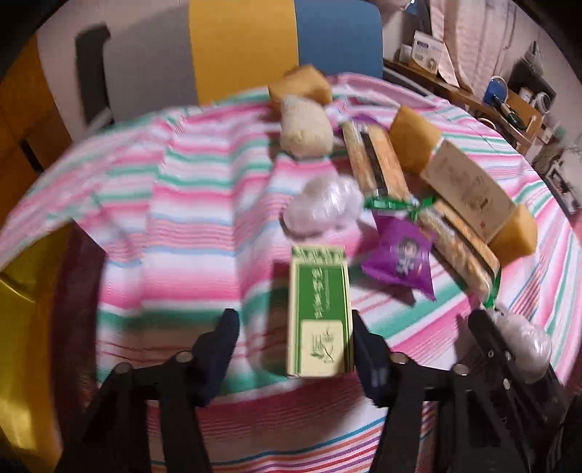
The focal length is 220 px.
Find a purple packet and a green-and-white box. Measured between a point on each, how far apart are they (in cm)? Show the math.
Purple packet: pixel (401, 257), depth ≈ 12.7 cm
Green-and-white box: pixel (320, 350), depth ≈ 9.4 cm
Gap in the image plane ≈ 6.9 cm
Depth gap = 12.7 − 9.4 = 3.3 cm
Total distance = √(gap in the image plane² + depth gap²) = √(6.9² + 3.3²) = 7.6 cm
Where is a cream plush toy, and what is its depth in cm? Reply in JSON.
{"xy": [306, 127], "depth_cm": 18.3}
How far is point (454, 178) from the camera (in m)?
0.161
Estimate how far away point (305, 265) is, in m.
0.116
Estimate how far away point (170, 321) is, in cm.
12.3
